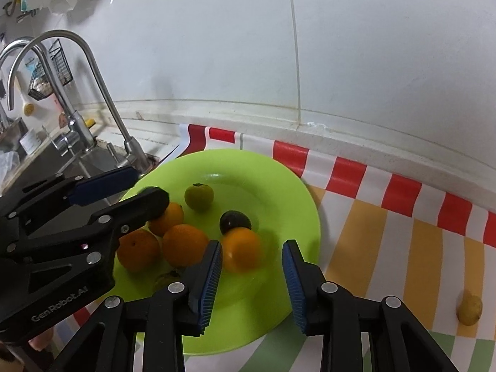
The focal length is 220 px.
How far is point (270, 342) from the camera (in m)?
0.129
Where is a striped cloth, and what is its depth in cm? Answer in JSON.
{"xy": [408, 245], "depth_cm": 16.0}
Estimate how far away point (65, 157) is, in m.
0.403
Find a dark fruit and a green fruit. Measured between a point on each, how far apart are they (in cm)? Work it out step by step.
Dark fruit: at (234, 222), depth ≈ 17.8 cm
Green fruit: at (198, 196), depth ≈ 20.6 cm
Offset across the image ≈ 4.2 cm
Depth offset = 20.6 − 17.8 = 2.8 cm
Straight-line distance = √(offset across the image² + depth offset²) = √(4.2² + 2.8²) = 5.0 cm
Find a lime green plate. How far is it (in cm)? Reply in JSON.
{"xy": [284, 191], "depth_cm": 20.5}
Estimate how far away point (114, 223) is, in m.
0.098
